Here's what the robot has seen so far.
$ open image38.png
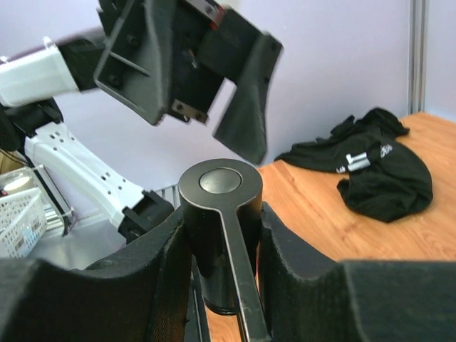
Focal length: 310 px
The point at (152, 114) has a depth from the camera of 176 mm.
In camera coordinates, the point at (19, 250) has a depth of 693 mm.
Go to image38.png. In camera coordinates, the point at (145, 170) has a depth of 817 mm.
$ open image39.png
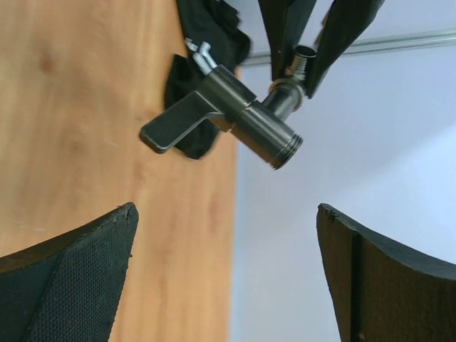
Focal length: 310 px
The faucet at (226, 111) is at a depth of 173 mm.
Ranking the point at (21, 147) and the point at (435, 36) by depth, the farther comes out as the point at (435, 36).
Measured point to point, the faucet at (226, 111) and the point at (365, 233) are 102 mm apart.
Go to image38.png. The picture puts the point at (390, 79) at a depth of 833 mm.
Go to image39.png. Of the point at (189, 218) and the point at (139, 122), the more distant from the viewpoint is the point at (189, 218).
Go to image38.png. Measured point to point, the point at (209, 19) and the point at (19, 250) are 703 mm apart.
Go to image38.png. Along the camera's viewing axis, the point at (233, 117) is 249 mm out.
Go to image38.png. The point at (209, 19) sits 238 mm from the camera.
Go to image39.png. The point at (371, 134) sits 754 mm from the camera.
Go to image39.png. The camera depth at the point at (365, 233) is 100 mm.
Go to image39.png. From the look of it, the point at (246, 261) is 774 mm from the camera.
